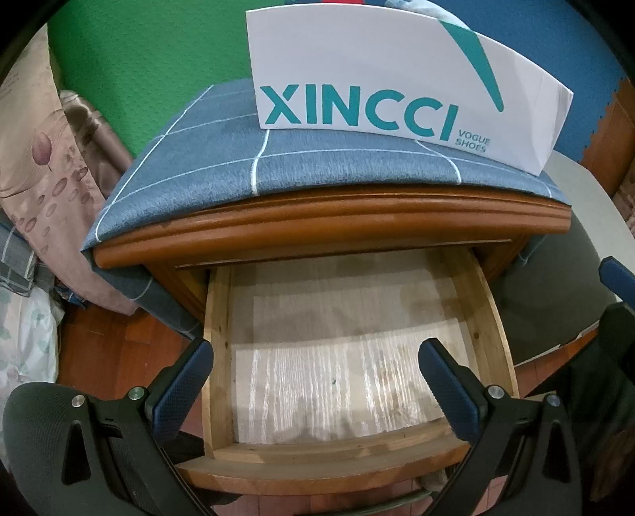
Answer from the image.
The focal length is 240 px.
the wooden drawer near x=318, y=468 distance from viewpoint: 0.17 m
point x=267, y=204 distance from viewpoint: 0.13 m
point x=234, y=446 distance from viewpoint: 0.22 m
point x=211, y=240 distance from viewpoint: 0.14 m
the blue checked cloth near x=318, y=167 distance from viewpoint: 0.13 m
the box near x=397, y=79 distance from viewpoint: 0.14 m
